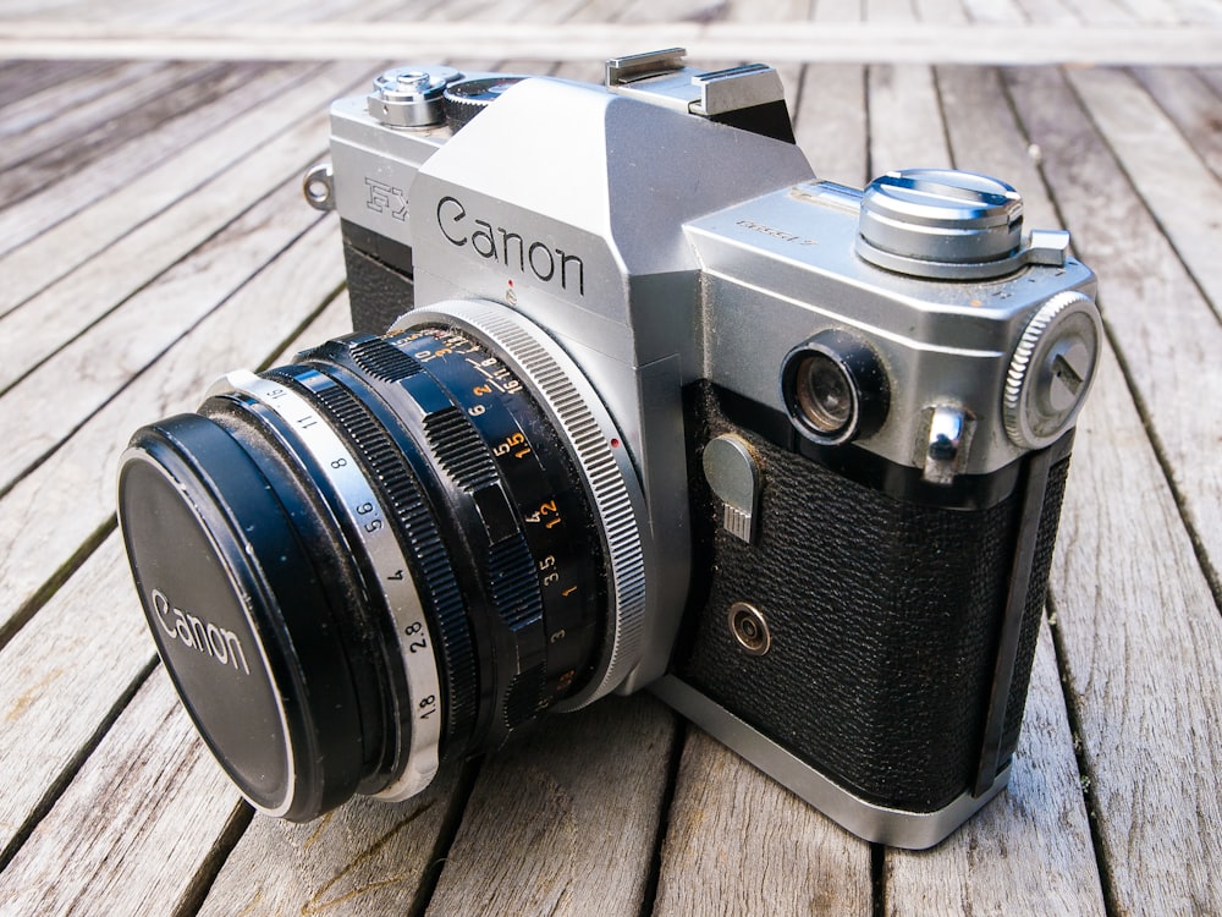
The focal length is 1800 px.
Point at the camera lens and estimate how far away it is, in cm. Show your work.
Location: (386, 555)
Opposite edges: (166, 665), (621, 438)
Apparent size = √((621 − 166)² + (665 − 438)²) = 508 px
True size ≈ 6.6 cm
Distance = focal length × true size ÷ apparent size = 1800 × 6.6 ÷ 508 = 23.4 cm
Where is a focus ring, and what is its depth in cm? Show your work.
Location: (418, 541)
Opposite edges: (323, 350), (473, 724)
Apparent size = √((473 − 323)² + (724 − 350)²) = 403 px
True size ≈ 5.2 cm
Distance = focal length × true size ÷ apparent size = 1800 × 5.2 ÷ 403 = 23.2 cm
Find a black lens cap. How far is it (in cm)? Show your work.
Location: (240, 616)
Opposite edges: (163, 422), (320, 811)
Apparent size = √((320 − 163)² + (811 − 422)²) = 419 px
True size ≈ 5.3 cm
Distance = focal length × true size ÷ apparent size = 1800 × 5.3 ÷ 419 = 22.8 cm
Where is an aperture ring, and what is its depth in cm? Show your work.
Location: (379, 559)
Opposite edges: (276, 383), (434, 775)
Apparent size = √((434 − 276)² + (775 − 383)²) = 423 px
True size ≈ 5.4 cm
Distance = focal length × true size ÷ apparent size = 1800 × 5.4 ÷ 423 = 23.0 cm
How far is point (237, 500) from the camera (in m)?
0.221
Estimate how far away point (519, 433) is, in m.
0.241
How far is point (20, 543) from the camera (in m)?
0.326
